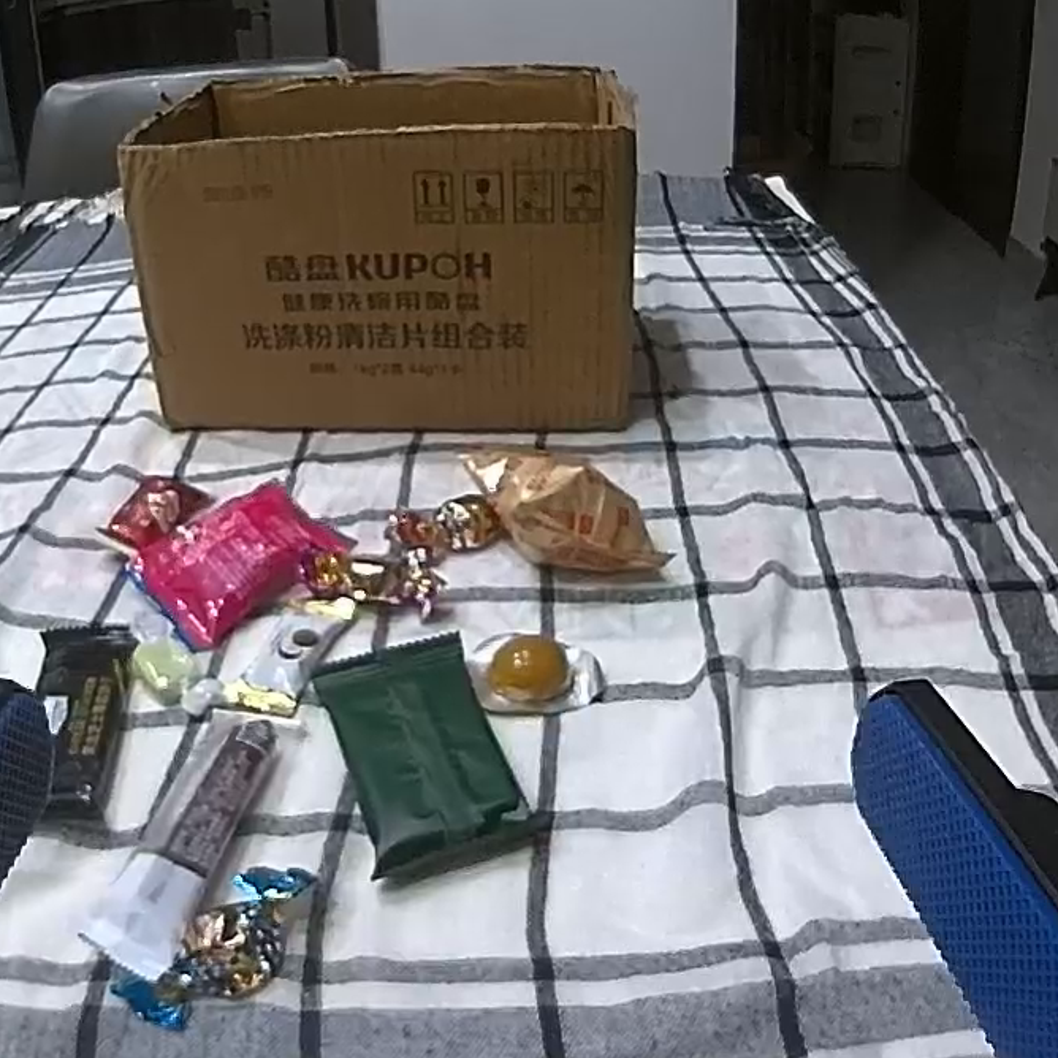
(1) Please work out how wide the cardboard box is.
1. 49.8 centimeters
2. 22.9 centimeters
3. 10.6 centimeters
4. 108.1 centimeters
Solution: 2
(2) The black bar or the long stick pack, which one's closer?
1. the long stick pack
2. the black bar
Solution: 1
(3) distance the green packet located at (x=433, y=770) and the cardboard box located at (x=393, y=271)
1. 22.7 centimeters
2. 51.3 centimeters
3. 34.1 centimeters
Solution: 1
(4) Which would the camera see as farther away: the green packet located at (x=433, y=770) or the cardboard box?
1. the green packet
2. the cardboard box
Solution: 2
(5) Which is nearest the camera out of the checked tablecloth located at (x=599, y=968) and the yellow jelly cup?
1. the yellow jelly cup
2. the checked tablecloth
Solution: 2
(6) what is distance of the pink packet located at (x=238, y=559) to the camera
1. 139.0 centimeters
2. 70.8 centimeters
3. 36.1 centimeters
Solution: 3
